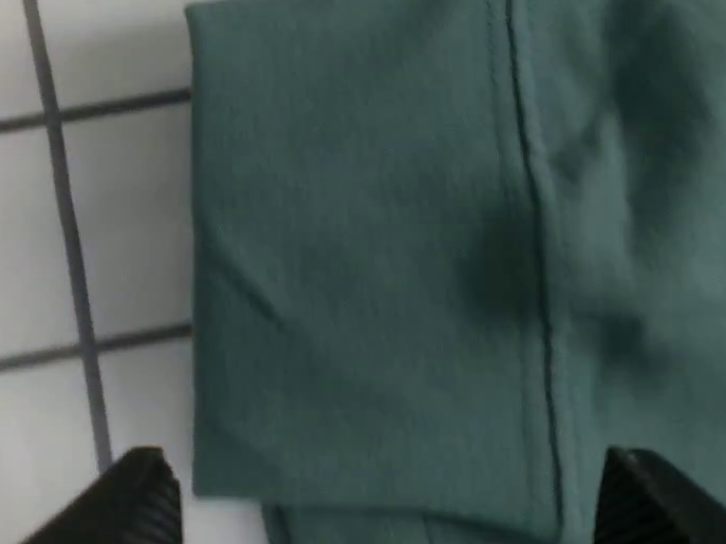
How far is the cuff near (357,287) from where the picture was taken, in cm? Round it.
About 15 cm.
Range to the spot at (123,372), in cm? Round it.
16 cm, roughly.
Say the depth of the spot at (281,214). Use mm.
That's 153 mm.
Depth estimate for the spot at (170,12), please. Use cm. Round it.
Around 17 cm.
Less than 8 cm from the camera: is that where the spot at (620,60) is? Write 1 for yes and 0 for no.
0
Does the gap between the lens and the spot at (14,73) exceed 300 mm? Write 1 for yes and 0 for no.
0
